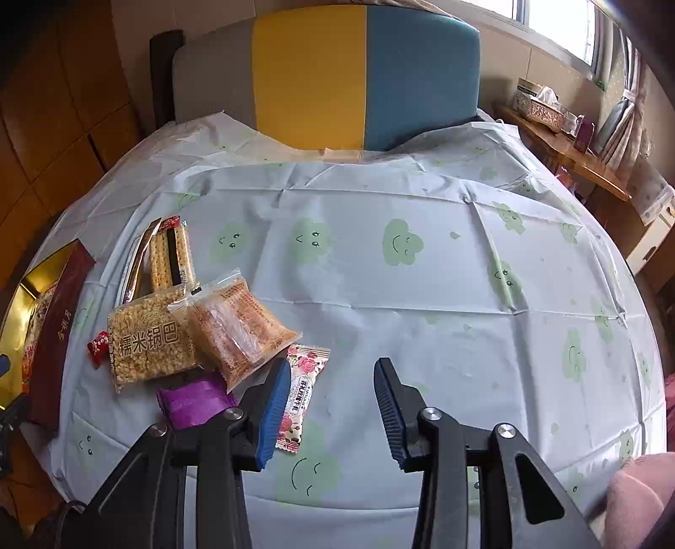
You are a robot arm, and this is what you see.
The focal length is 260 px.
camera distance: the round table at pixel (422,296) less than the pale cloud-printed tablecloth at pixel (380,190)? Answer: Yes.
distance camera the surface at (505,207)
In meters, please. Leave out the unit. Answer: 0.301
Tell me the distance between the camera and the surface at (530,286). In meters, please. Leave out the unit. Answer: 0.228
The surface at (400,443) is how far from the camera? In meters, please. Leave out the unit. Answer: 0.069
Estimate the distance from the camera to the surface at (138,290). In meters, please. Leave out the unit. Answer: 0.229
how far is the round table at pixel (422,296) from the pale cloud-printed tablecloth at pixel (380,190) in real life
In meters, please. Leave out the unit. Answer: 0.163
